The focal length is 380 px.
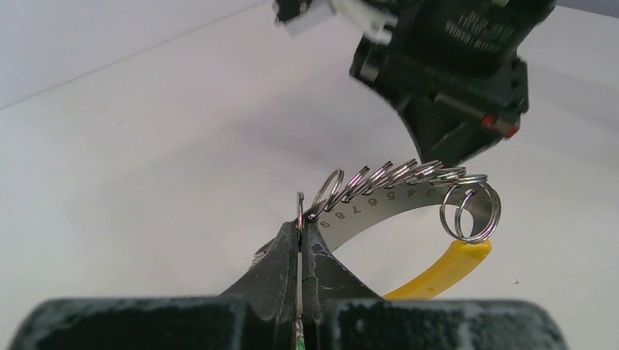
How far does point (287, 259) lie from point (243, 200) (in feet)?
0.89

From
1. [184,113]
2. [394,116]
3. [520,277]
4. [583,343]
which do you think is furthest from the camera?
[184,113]

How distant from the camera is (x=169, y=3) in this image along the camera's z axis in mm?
621

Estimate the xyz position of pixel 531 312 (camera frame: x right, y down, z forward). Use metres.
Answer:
(0.020, 0.012, 0.033)

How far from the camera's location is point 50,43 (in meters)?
0.53

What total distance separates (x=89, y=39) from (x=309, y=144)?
399 mm

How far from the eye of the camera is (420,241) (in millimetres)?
314

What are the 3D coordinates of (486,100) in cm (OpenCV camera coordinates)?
(9.5, -4.0, 20.4)

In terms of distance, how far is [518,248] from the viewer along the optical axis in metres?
0.30

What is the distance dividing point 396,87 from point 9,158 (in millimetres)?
467

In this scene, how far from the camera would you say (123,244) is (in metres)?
0.34

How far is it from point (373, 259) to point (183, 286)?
0.16 m

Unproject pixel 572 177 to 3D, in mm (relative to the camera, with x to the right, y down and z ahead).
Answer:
(249, 2, 355)

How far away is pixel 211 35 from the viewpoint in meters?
0.65

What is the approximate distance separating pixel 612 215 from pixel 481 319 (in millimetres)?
379

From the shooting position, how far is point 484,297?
0.900 feet

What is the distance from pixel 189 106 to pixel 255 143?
12.9 cm

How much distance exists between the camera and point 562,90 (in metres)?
0.46

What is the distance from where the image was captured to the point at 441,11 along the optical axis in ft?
0.62

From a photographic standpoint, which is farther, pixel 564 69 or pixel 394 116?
pixel 564 69

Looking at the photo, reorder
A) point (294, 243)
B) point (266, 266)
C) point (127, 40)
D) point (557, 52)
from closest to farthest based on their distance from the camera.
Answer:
point (266, 266)
point (294, 243)
point (557, 52)
point (127, 40)

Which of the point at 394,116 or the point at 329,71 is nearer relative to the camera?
the point at 394,116
